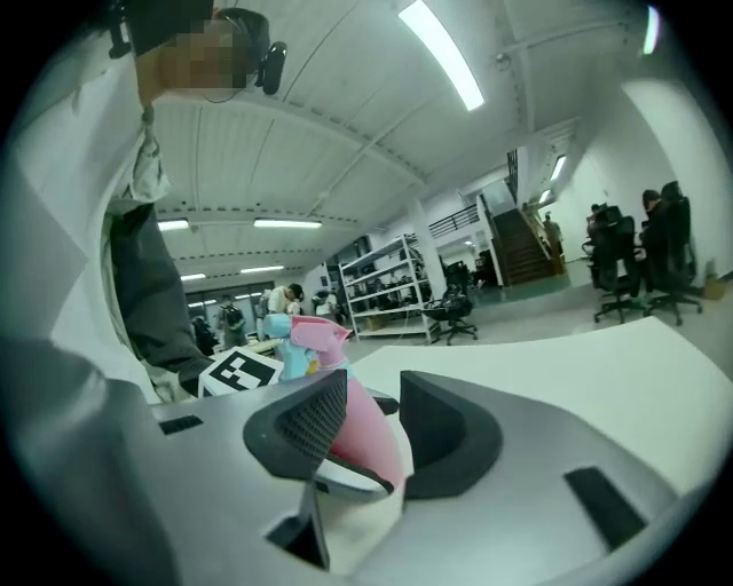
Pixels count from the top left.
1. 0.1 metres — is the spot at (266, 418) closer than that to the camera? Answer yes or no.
yes
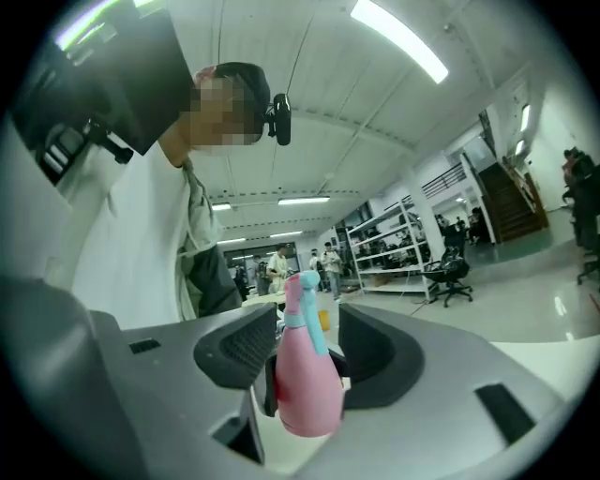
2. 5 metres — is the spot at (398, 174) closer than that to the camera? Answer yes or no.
yes
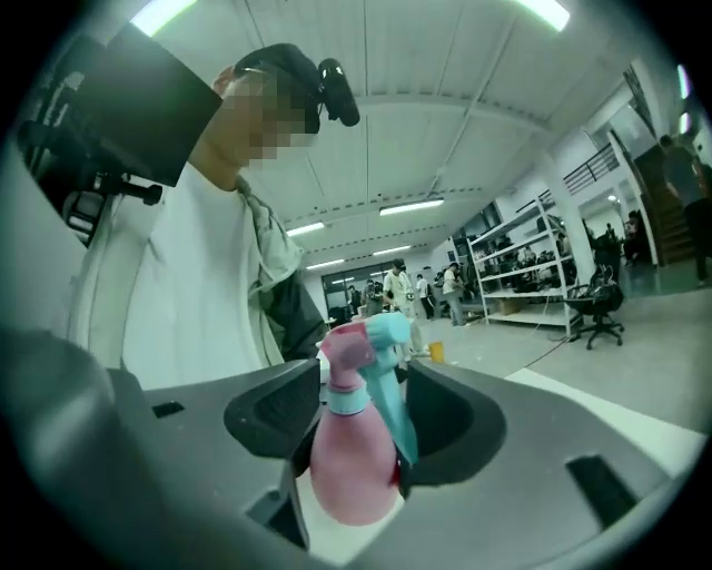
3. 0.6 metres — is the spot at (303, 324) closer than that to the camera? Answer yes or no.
yes
